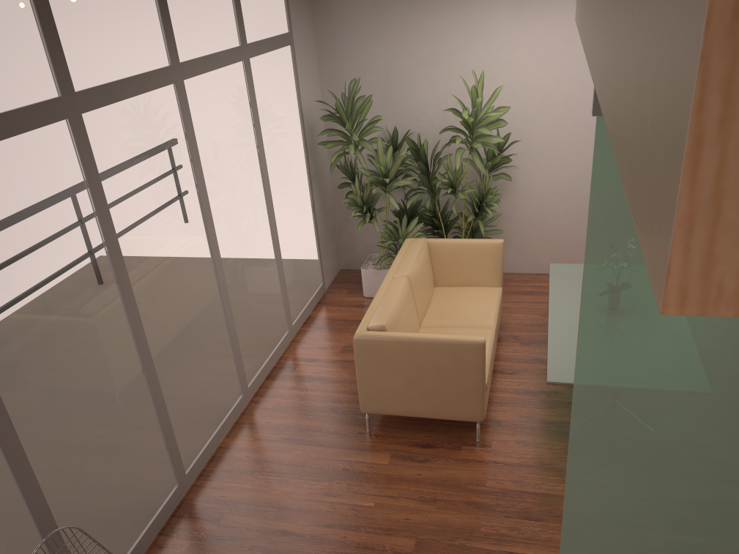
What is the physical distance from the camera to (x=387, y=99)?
6.44 m

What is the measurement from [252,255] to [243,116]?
1028mm

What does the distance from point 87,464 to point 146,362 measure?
683mm

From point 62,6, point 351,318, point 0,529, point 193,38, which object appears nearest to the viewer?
point 0,529

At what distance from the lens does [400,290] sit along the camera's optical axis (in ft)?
15.5

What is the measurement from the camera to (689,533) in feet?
5.87

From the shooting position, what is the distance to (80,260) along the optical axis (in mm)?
3176

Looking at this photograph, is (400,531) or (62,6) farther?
(400,531)

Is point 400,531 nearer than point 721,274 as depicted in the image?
No

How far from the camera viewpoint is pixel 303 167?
613cm

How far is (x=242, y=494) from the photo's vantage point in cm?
407

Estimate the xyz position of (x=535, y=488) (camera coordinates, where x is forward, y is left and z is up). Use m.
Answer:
(3.91, -1.03, -1.31)

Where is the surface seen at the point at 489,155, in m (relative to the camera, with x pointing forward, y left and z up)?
(6.02, -1.09, 1.10)

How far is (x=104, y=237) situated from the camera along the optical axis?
3.34 meters

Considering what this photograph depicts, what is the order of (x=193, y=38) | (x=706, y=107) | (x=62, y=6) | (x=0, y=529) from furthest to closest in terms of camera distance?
(x=193, y=38) > (x=62, y=6) > (x=0, y=529) > (x=706, y=107)

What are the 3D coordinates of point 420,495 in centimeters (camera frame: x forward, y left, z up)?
(393, -32, -136)

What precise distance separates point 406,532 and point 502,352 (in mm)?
2146

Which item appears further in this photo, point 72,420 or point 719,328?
point 72,420

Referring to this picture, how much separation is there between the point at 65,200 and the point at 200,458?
2.01 metres

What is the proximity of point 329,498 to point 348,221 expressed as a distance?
3680 millimetres

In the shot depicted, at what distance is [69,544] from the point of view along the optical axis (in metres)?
3.06

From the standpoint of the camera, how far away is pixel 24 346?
2.82 meters

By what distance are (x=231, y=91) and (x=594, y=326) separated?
148 inches
